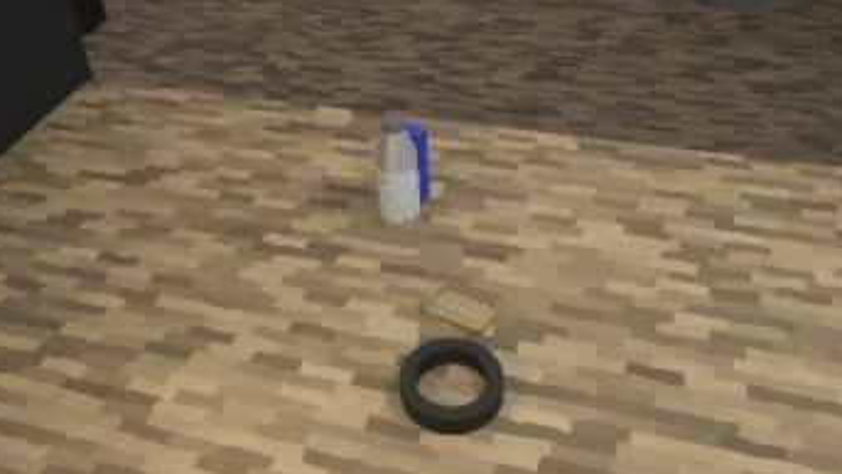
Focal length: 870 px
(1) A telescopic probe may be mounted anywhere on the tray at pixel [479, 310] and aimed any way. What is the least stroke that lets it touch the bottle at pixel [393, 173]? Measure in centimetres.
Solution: 12.2
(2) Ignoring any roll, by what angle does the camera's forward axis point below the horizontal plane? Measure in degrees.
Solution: 40
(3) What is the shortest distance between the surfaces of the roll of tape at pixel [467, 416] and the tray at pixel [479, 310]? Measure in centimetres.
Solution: 2.9
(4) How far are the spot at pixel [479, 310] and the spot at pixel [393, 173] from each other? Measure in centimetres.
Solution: 20.2
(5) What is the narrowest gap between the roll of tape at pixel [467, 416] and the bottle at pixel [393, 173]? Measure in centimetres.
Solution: 21.6
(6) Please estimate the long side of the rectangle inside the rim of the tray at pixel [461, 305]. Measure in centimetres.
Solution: 7.0
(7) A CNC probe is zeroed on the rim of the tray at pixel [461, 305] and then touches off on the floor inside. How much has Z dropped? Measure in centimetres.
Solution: 0.8
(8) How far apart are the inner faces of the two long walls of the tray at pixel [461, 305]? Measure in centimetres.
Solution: 4.5
